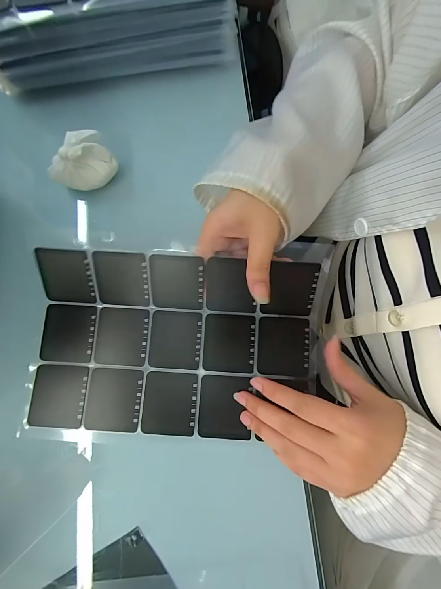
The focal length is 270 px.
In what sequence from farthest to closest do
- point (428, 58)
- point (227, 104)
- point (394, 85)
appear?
point (227, 104), point (394, 85), point (428, 58)

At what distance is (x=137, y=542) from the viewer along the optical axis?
237mm

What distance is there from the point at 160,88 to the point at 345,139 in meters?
0.249

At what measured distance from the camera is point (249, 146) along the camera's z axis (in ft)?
0.742

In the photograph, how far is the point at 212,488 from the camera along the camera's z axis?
0.270 meters

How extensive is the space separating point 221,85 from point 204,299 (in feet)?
0.950

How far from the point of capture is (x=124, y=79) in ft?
1.074

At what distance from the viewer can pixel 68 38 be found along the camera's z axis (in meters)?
0.284

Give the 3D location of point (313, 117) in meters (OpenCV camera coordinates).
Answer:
(0.078, -0.148, 0.228)

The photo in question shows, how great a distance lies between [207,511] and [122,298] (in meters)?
0.219

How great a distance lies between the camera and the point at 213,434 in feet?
0.823

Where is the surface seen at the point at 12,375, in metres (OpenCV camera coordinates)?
(-0.281, 0.109, 0.367)

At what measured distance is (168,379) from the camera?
0.858ft

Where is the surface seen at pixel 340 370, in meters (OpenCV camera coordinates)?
(0.105, 0.066, 0.238)

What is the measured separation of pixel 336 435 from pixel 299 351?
0.082 m

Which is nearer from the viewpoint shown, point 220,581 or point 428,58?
point 428,58

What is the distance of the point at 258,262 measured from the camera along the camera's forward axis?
227 millimetres

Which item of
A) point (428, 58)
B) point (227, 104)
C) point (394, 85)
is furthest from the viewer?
point (227, 104)

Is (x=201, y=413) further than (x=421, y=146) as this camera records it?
Yes

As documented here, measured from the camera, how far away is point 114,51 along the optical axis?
299 mm

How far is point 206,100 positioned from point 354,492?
17.97 inches

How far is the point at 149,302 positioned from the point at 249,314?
0.099 m
